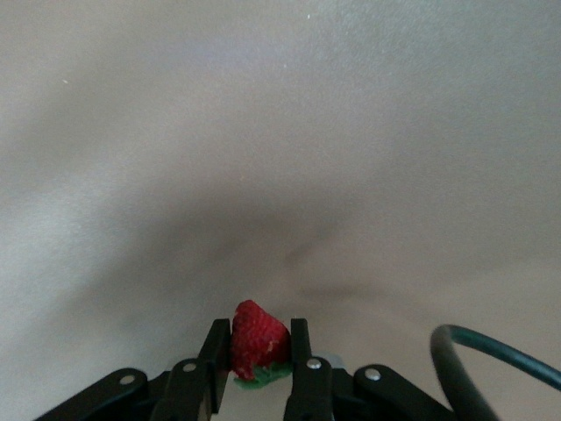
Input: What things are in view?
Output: A red strawberry with green leaves, a black gripper and a dark cable are in view over a pale surface.
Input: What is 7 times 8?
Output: 56
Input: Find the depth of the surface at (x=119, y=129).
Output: 168 millimetres
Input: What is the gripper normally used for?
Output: It is used for grasping and holding objects.
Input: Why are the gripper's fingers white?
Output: They aren't white; they're black.
